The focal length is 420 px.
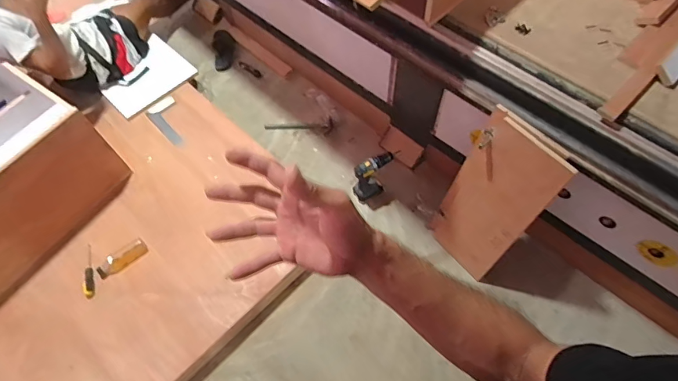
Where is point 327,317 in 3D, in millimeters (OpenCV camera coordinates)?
(-43, 453, 1502)

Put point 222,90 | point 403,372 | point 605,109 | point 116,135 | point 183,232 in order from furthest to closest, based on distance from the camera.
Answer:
point 222,90 > point 116,135 > point 183,232 > point 403,372 > point 605,109

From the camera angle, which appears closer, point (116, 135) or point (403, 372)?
point (403, 372)

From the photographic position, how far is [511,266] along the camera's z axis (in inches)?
62.18

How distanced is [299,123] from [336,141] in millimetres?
191

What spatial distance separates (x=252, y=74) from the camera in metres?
2.16

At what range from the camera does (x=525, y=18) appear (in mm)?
1294

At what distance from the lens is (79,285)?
59.51 inches

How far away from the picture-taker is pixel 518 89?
47.24 inches

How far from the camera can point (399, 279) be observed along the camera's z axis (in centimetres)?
43.7

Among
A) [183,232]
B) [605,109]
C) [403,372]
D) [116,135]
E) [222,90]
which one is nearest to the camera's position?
[605,109]

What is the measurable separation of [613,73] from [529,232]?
2.028 feet

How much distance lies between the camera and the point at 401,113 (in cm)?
170.0

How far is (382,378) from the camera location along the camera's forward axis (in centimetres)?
143.0

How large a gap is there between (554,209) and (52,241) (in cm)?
183.0

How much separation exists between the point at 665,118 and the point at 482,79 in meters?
0.47

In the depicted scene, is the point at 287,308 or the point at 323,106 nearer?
the point at 287,308

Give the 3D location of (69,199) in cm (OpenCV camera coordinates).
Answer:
(-101.9, 3.4, 158.9)

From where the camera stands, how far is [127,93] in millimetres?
1961

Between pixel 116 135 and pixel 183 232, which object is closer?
pixel 183 232

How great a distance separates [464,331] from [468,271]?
45.16 inches

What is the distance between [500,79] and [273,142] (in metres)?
1.06

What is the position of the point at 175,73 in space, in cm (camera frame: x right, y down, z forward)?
(-78.6, -56.1, 201.5)
